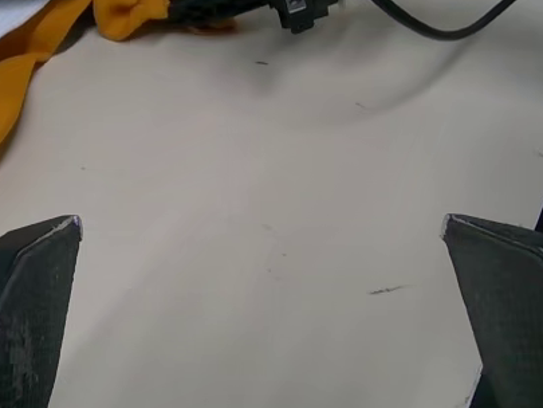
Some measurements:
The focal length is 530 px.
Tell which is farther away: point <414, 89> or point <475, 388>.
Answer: Point <414, 89>
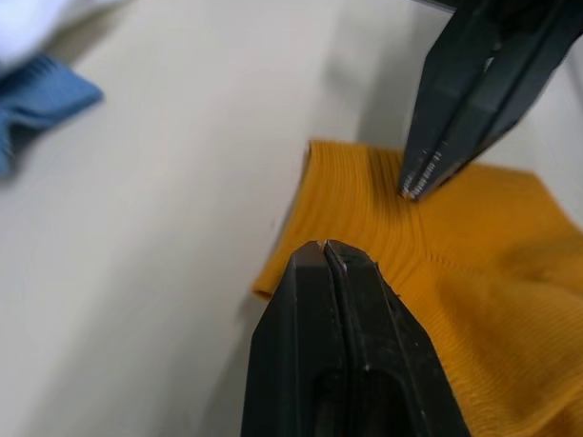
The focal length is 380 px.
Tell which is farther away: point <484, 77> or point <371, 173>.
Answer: Point <371, 173>
